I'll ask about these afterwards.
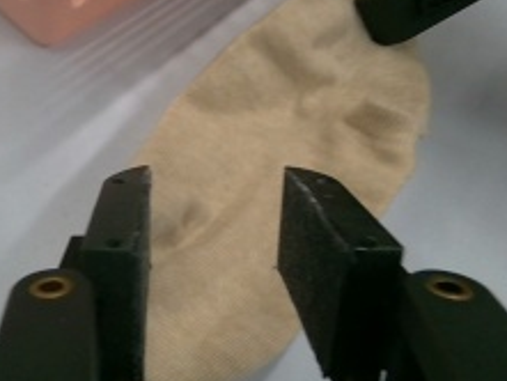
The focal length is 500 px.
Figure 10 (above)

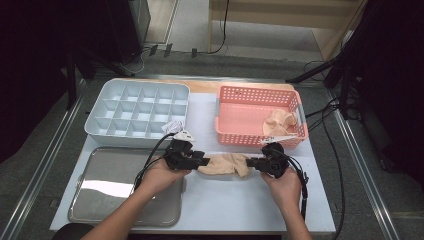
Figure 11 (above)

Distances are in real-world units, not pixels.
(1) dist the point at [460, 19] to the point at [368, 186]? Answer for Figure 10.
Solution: around 16cm
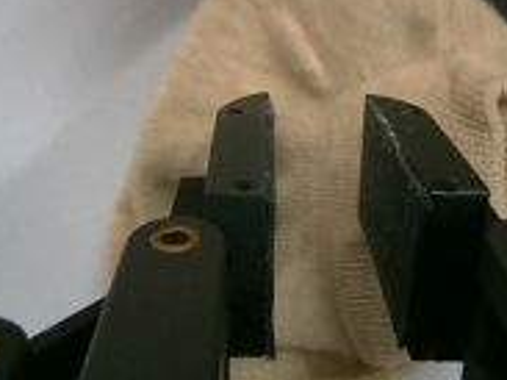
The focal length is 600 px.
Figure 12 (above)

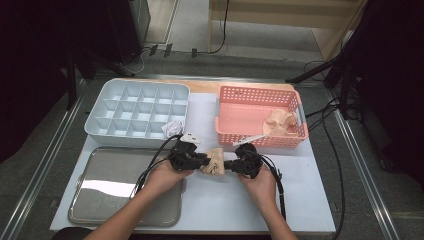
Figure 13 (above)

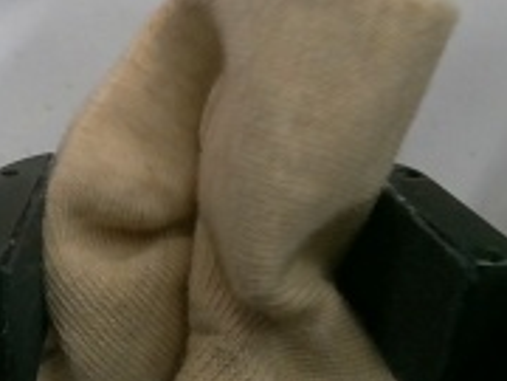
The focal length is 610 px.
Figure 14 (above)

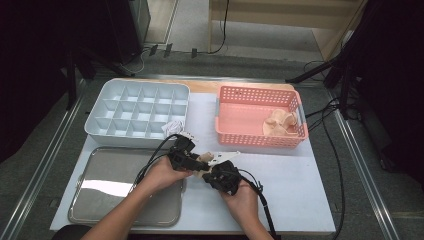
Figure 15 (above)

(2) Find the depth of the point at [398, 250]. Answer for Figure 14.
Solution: around 8cm
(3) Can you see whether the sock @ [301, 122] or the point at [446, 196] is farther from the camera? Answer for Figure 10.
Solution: the point at [446, 196]
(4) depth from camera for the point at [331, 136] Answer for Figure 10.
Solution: around 19cm
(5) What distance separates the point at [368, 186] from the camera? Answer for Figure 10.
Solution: around 19cm
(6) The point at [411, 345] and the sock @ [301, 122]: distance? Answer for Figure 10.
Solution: around 13cm
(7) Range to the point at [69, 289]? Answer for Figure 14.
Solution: around 8cm
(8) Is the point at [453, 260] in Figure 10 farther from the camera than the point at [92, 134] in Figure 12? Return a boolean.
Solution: true
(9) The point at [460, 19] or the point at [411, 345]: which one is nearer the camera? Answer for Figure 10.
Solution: the point at [411, 345]
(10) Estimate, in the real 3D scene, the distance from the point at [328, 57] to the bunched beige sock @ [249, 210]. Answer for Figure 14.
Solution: around 2cm
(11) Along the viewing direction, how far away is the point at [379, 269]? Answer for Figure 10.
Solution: around 8cm
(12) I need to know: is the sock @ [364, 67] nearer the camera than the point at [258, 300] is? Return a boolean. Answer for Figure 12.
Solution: false
